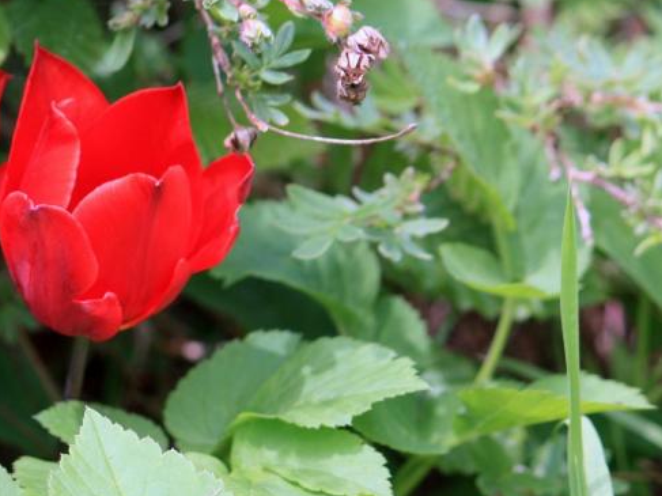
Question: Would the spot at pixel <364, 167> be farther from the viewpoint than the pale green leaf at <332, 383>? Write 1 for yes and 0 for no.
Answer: 1

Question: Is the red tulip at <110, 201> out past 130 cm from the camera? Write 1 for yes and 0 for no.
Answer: 0

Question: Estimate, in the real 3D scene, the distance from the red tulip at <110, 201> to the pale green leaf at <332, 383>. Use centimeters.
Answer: 9.9 cm or so.

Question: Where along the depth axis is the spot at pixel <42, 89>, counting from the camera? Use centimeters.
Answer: The spot at pixel <42, 89> sits about 57.5 cm away.

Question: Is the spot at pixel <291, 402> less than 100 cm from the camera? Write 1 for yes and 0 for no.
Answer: 1

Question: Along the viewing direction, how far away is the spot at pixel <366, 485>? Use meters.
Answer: The depth is 0.569 m.

